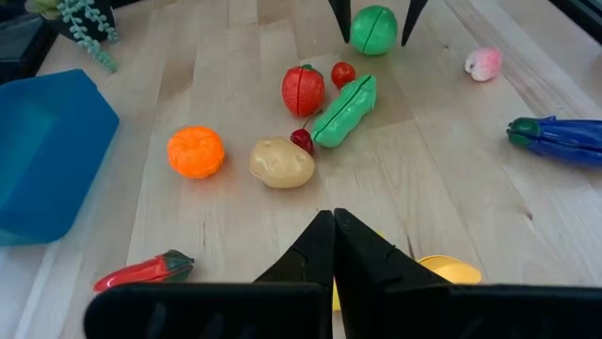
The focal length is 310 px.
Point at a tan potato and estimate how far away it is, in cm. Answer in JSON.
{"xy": [283, 166], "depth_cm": 24.8}
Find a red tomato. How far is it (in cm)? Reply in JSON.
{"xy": [343, 72], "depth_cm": 31.0}
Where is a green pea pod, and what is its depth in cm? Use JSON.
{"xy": [343, 114], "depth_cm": 26.9}
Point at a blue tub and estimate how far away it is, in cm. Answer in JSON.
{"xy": [59, 121], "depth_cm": 29.7}
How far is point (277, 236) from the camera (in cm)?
24.9
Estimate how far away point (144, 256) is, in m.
0.27
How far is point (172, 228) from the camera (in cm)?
27.6
